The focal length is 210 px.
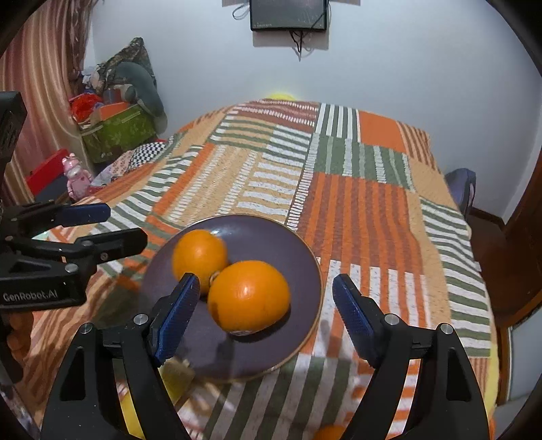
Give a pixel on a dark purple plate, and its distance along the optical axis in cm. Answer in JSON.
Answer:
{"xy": [298, 264], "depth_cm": 21.1}

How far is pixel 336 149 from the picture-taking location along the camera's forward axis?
1.253 feet

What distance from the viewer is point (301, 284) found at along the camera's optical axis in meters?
0.20

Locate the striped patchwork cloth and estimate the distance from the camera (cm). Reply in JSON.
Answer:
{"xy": [355, 210], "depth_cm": 28.6}

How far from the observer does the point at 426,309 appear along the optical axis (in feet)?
0.53

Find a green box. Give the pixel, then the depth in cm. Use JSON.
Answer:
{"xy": [115, 132], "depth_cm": 99.5}

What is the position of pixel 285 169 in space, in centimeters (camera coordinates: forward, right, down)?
(35.0, 3.6, -9.4)

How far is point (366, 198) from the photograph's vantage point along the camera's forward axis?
300mm

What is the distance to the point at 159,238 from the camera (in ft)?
0.84

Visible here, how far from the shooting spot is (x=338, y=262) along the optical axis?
22.2 cm

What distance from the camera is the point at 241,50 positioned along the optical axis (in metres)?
0.88

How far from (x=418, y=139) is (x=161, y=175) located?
0.63m

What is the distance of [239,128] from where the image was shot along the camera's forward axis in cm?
40.1

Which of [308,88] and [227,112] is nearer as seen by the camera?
[227,112]

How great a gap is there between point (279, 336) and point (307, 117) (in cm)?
45.0

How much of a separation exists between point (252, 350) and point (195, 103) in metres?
1.46

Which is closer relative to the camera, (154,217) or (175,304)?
(175,304)

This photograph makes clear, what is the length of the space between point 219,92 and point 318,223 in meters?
1.23

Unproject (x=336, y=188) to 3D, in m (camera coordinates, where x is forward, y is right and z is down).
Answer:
(0.320, 0.114, -0.058)

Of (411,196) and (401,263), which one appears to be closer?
(401,263)
